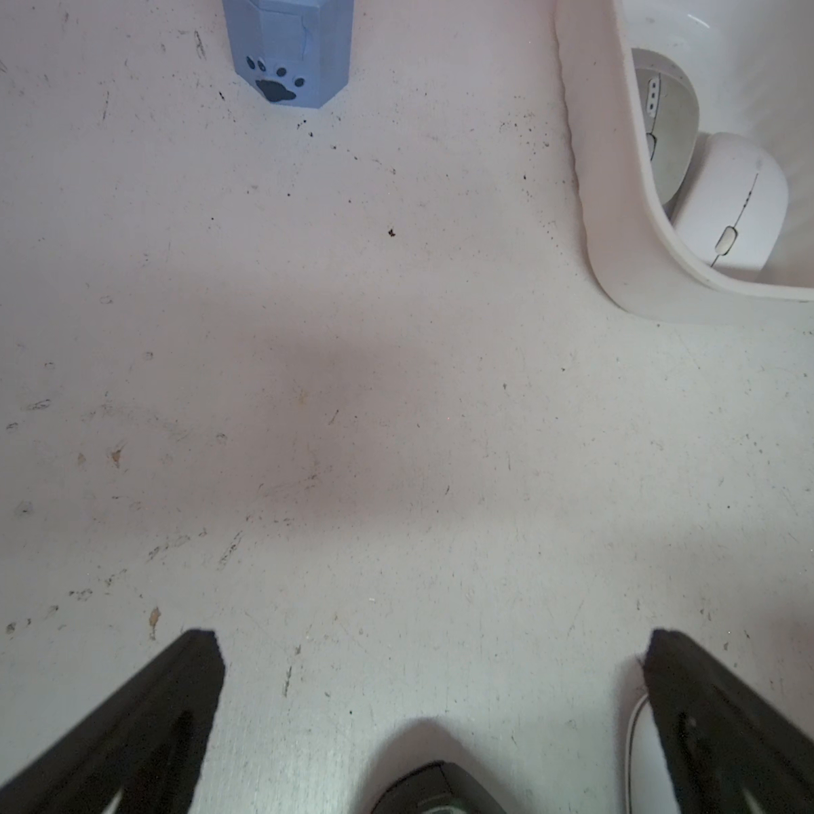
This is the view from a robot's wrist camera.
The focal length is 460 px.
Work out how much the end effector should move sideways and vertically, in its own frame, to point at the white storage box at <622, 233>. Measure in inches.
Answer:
3.7 in to the right / 2.2 in up
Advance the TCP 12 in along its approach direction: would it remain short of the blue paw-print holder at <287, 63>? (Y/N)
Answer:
N
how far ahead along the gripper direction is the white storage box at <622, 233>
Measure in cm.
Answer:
17.4 cm
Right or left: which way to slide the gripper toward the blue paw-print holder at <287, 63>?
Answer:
left
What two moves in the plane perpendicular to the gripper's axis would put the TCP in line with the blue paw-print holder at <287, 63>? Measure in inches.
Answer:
2.7 in to the left / 4.9 in up
